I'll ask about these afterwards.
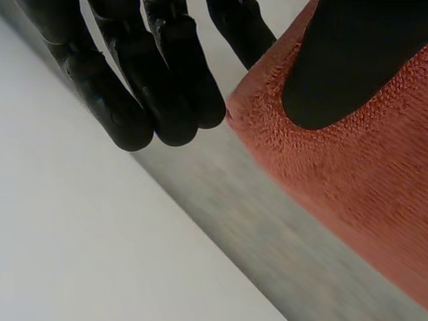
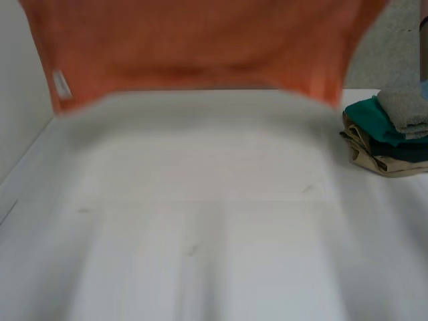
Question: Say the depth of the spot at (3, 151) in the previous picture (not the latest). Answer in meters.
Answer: about 0.347 metres

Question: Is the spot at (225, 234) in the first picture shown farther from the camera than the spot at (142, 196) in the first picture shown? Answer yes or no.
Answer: yes

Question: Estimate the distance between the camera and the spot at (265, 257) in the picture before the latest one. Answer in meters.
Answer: about 0.546 metres

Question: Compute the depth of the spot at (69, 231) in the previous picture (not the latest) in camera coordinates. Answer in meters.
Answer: about 0.329 metres

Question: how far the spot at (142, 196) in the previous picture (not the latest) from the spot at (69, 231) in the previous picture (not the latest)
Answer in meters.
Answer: about 0.161 metres

